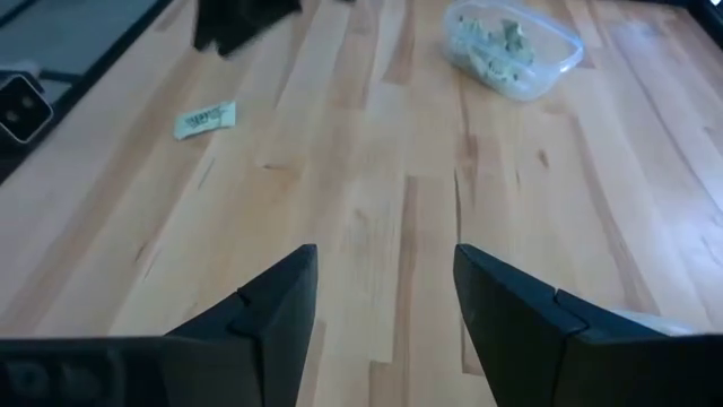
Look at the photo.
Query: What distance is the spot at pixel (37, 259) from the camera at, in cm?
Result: About 25.2 centimetres
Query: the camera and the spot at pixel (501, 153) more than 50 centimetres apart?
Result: No
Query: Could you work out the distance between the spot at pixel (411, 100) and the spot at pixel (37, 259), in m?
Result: About 0.336 metres
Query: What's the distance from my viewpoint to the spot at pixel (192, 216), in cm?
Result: About 28.1 centimetres
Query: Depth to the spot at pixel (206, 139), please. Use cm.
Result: About 32.9 centimetres
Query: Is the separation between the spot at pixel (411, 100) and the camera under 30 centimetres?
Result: No
